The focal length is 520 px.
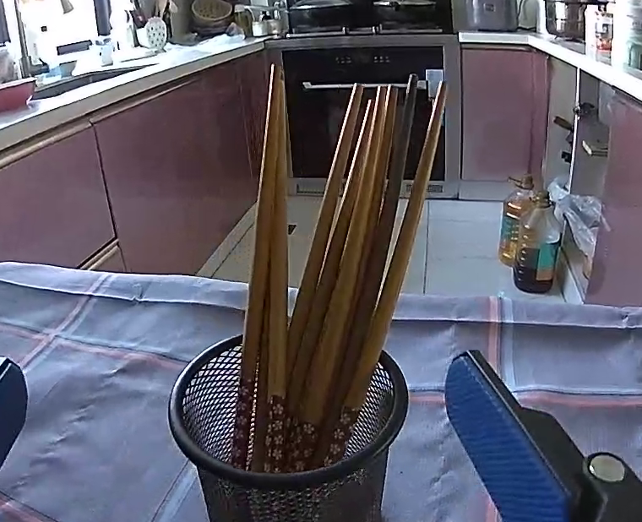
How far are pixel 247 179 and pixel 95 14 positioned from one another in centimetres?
107.8

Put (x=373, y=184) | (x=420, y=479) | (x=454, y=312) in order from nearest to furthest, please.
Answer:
(x=373, y=184) → (x=420, y=479) → (x=454, y=312)

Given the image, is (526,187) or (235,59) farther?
(235,59)

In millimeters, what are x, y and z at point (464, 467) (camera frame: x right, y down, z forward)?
(81, 112, 261)

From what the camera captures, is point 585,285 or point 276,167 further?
point 585,285

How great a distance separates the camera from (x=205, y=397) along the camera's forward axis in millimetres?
205

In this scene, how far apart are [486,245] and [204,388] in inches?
77.79

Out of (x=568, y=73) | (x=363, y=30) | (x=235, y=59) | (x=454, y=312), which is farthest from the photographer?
(x=363, y=30)

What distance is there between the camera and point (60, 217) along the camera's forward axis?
1.00 metres

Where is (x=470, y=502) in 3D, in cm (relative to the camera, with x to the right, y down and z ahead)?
(8.0, 12.4, 23.9)

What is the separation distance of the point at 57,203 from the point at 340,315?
38.23 inches

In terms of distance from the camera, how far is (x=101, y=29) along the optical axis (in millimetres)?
2099

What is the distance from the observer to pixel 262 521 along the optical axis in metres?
0.17

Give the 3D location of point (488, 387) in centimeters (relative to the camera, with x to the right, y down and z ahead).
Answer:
(3.6, 2.7, 10.4)

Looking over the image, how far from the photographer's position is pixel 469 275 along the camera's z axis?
1.85 m

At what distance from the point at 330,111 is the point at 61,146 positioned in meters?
1.56

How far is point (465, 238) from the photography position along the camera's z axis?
209.5 cm

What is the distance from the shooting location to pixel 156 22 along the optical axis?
6.907 ft

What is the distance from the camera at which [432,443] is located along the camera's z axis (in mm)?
278

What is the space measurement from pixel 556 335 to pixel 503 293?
147.0 centimetres

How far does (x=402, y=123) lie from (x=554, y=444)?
0.522ft

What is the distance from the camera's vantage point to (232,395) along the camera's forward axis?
217 mm

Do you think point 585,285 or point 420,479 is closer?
point 420,479
